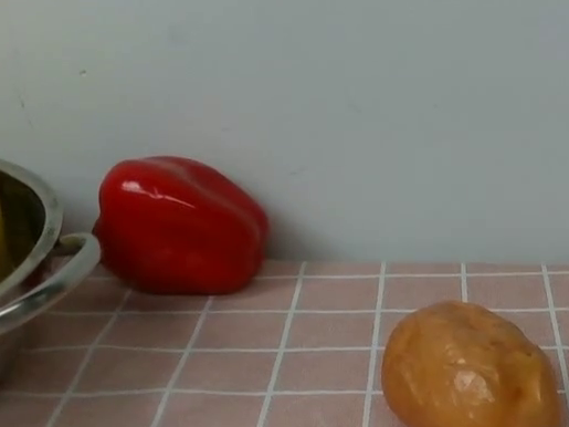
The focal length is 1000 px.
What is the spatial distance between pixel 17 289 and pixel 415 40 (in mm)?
247

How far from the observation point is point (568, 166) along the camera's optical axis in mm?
573

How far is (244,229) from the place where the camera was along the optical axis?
0.588m

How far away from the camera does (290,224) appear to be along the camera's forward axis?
62.1 cm

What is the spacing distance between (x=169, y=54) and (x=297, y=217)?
0.395 feet

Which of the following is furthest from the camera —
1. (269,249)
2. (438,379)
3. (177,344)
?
(269,249)

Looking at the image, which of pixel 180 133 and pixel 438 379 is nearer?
pixel 438 379

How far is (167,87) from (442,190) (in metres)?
0.170

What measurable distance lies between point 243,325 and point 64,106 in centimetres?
16.9

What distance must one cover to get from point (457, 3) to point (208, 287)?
21.3cm

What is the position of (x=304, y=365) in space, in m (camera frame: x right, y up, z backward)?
(0.010, -0.078, -0.518)

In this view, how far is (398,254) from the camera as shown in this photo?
61.8cm

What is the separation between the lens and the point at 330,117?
586 millimetres

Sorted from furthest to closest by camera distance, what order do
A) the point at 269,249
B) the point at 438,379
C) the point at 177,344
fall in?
the point at 269,249 → the point at 177,344 → the point at 438,379

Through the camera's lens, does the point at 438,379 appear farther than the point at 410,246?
No

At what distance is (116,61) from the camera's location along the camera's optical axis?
1.950ft

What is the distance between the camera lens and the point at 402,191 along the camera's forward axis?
23.57 inches

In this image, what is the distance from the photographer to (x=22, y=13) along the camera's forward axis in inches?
23.29

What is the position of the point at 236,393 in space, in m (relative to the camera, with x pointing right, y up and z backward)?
(-0.023, -0.089, -0.502)

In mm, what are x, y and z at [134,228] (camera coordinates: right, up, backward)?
(-82, -9, -575)

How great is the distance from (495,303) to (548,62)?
13.9cm

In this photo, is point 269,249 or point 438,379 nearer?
point 438,379

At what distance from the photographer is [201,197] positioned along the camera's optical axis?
579 millimetres
